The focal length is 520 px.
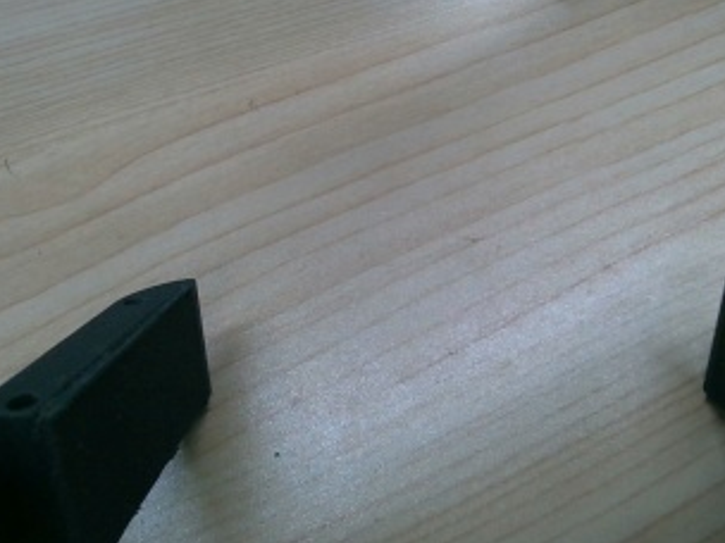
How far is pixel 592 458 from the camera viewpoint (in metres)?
0.115

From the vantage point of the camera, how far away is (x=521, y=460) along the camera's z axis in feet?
0.381

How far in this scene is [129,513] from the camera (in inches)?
2.96

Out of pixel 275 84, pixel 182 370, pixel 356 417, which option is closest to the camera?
pixel 182 370

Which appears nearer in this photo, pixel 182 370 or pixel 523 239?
pixel 182 370

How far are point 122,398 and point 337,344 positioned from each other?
64mm

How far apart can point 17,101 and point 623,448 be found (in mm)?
204

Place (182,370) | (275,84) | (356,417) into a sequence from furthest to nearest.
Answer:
(275,84), (356,417), (182,370)

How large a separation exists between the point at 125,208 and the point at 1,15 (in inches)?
4.03

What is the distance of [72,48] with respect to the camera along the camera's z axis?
0.597 ft

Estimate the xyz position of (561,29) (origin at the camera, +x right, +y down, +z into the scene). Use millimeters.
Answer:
(69, -83, 172)

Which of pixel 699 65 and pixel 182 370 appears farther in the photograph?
pixel 699 65

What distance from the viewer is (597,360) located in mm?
124

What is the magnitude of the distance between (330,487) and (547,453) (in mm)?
50

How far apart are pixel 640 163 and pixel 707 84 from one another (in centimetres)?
4.2

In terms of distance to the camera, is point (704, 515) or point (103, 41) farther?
point (103, 41)

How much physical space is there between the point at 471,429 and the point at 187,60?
14.7 cm

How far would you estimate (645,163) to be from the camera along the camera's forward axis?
0.483ft

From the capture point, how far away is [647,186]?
0.472 feet

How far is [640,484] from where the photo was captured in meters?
0.112

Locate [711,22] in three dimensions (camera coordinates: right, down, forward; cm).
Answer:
(12.2, -8.7, 16.9)

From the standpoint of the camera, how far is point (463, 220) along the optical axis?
0.143 metres

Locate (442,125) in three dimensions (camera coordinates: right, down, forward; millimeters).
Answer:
(25, -45, 158)
